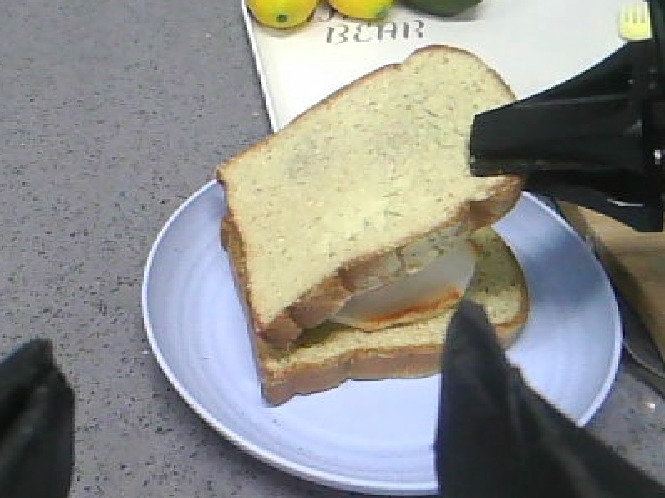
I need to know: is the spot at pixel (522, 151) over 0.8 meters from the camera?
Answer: No
